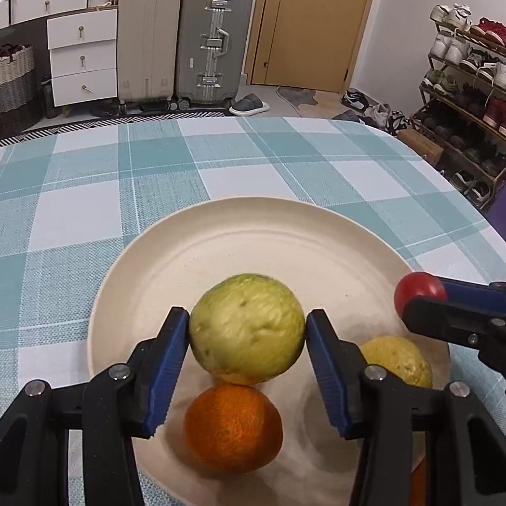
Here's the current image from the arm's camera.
**Cropping away the half of the image without the part of the teal-checked cloth seen at <20, 230>, which half would be kept, right or left?**
Left

**Which side edge of the image, left or right, would the teal-checked cloth seen at <20, 230> reach first if pushed sideways along the shortest route out?**
Left

